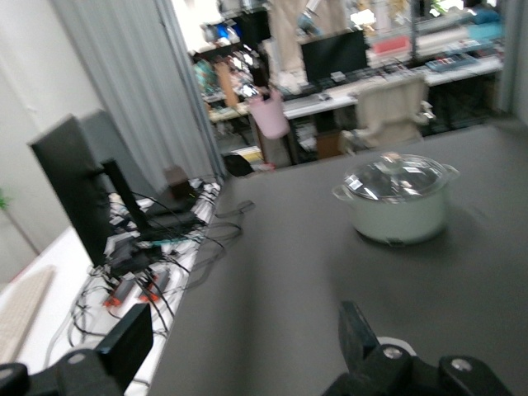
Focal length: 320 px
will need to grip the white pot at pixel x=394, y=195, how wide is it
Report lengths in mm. 257 millimetres
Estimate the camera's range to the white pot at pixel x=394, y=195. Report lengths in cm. 73.4 centimetres
